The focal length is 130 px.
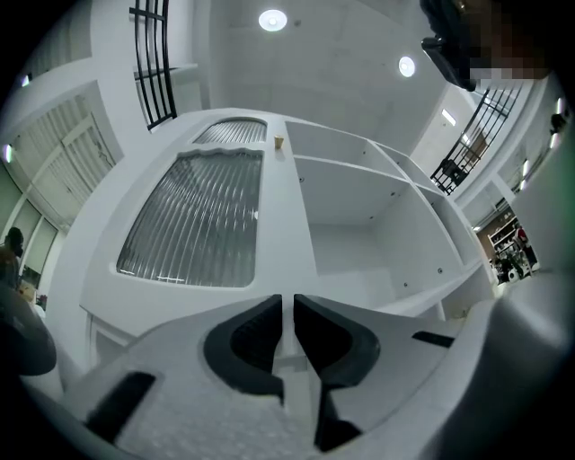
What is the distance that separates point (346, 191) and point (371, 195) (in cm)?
9.5

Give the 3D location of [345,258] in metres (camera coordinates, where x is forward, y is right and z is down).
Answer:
(0.428, 0.194, 0.099)

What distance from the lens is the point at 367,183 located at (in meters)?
0.34

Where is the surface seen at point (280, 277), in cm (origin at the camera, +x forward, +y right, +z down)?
(12.0, -0.6, 4.4)

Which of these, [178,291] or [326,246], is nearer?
[178,291]

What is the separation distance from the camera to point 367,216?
46.8cm

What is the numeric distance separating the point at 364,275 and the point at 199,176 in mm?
510

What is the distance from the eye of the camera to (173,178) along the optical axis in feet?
0.59

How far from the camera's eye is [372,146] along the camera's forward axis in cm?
48.3

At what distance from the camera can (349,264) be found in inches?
16.44

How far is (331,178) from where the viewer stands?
323 millimetres

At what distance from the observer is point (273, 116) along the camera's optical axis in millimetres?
386

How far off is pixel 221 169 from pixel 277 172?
94 millimetres

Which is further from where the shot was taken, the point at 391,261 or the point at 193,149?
the point at 391,261

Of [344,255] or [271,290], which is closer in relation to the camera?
[271,290]

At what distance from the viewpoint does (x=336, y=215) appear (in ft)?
1.49

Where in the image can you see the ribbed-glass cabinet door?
[193, 220]
